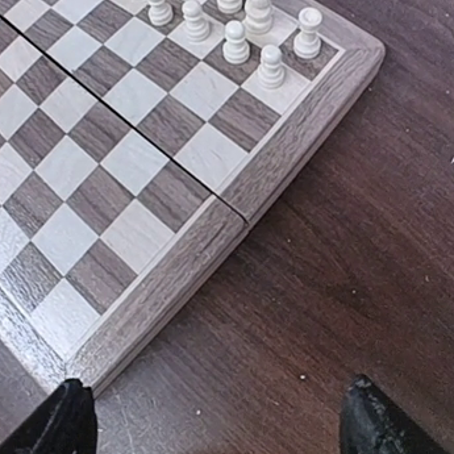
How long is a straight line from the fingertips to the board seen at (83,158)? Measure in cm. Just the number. 18.5
